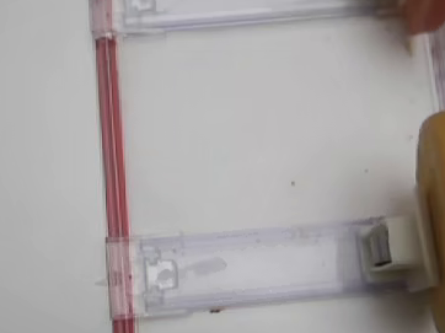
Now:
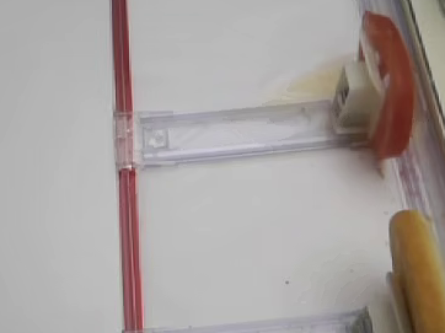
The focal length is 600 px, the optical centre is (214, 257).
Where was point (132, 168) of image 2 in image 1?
[111, 37]
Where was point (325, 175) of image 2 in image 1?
[343, 51]
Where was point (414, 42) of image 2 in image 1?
out of view
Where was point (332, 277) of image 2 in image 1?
[344, 177]
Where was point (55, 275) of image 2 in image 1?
[26, 170]
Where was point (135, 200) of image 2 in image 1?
[117, 79]
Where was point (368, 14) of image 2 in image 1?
out of view
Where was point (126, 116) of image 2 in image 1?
out of view
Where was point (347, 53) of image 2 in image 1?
out of view
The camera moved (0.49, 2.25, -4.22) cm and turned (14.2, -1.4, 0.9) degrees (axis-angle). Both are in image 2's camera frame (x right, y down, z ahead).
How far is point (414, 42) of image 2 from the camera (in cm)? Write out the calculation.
Same point in image 1: out of view, so can't triangulate
Depth by eye: about 38.6 cm
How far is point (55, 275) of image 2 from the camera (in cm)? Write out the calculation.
Same point in image 1: (26, 170)
Lens distortion: small
With the camera's turn undone = (26, 170) rotated by (-14.2, 1.4, -0.9) degrees = (43, 322)
Parallax in y = 322 - 275 = 47 px
Pixels from centre = 322 - 257 = 65 px
Depth = (focal length * move down - pixels from centre * move ahead) / parallax = (600 * 2.25 - 65 * (-4.22)) / 47 = (1350 - (-274.3)) / 47 = 1624.3 / 47 = 34.6 cm
